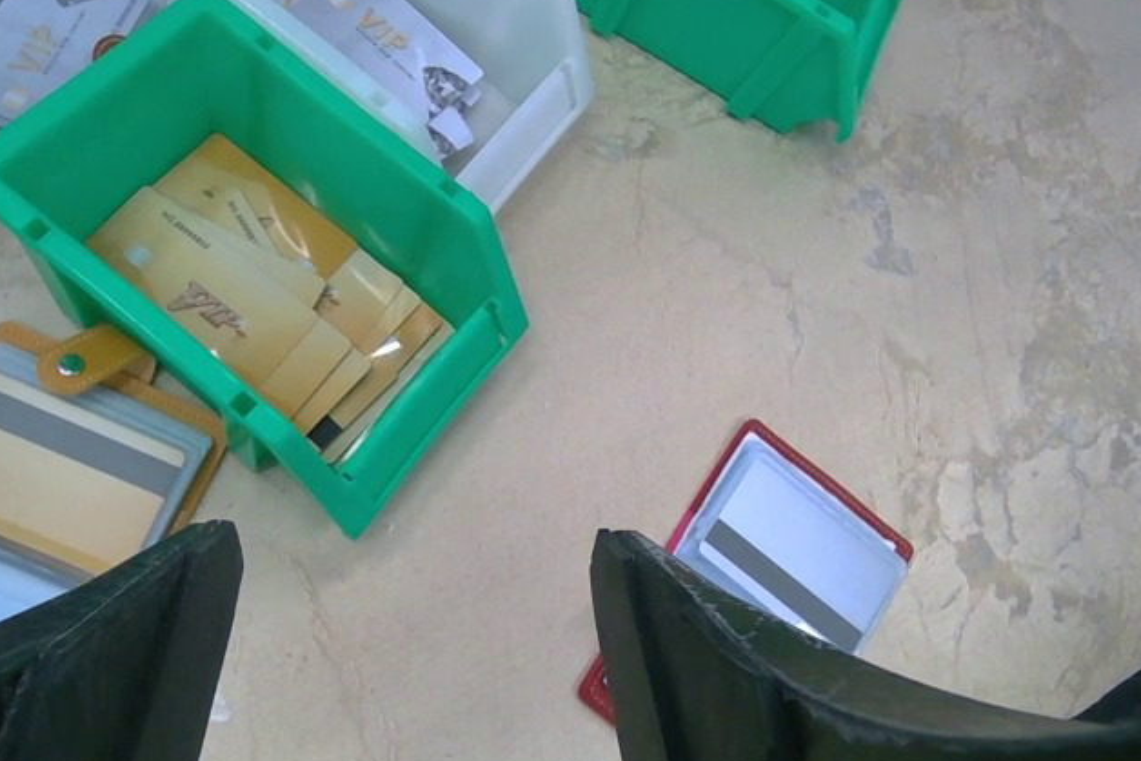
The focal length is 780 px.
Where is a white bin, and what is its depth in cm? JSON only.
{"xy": [504, 13], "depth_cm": 37.3}
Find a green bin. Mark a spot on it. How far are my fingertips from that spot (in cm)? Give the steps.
Where the fingertips would meet: at (413, 544), depth ~ 14.8 cm
Green bin: at (200, 77), depth ~ 31.6 cm
Forward = object depth - fingertip depth = 31.6 - 14.8 = 16.8 cm
Right of the fingertips ~ -9.6 cm
Down from the fingertips ~ -16.2 cm
Distance = sqrt(forward**2 + right**2 + down**2) = sqrt(16.8**2 + (-9.6)**2 + (-16.2)**2) = 25.2 cm
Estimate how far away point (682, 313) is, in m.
0.40
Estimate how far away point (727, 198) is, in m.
0.42
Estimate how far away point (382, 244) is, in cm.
34.4
